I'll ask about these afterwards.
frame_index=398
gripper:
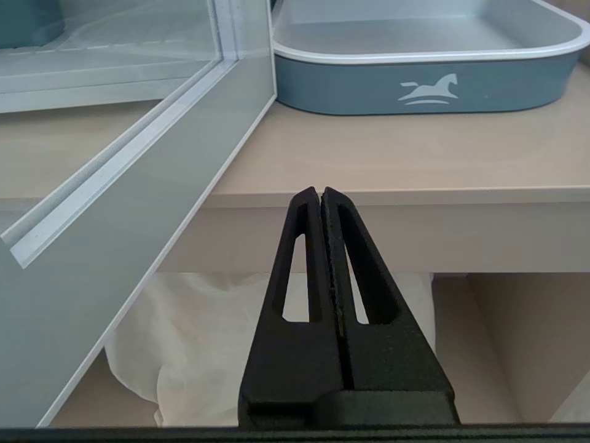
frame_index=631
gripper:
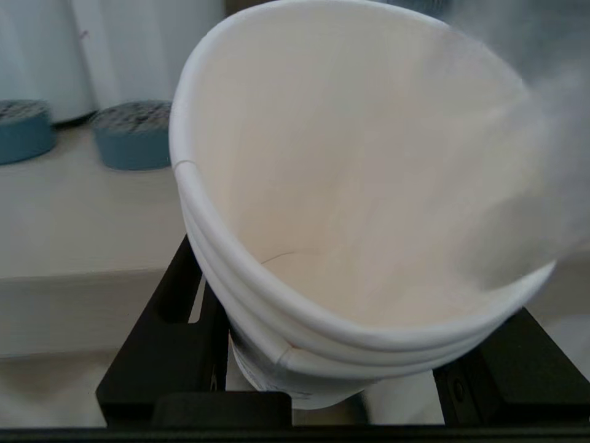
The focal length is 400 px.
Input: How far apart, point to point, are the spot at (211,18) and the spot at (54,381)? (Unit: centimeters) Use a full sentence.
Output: The distance separating the spot at (211,18) and the spot at (54,381) is roughly 55.6 cm.
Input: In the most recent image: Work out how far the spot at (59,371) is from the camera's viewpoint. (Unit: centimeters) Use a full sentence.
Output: The distance between the lens and the spot at (59,371) is 57.0 cm.
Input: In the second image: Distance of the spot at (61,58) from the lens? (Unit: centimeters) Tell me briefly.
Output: The depth of the spot at (61,58) is 55.7 cm.
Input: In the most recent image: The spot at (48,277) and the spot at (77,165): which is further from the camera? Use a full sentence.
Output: Seen from the camera, of the spot at (48,277) and the spot at (77,165) the further one is the spot at (77,165).
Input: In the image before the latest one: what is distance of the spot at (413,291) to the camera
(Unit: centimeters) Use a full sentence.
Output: The picture puts the spot at (413,291) at a depth of 56.1 cm.
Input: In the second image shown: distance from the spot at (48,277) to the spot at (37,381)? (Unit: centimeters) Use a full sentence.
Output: Measured in 3D, the distance from the spot at (48,277) to the spot at (37,381) is 35.6 cm.
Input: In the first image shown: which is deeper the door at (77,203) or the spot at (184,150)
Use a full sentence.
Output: Seen from the camera, of the door at (77,203) and the spot at (184,150) the further one is the spot at (184,150).
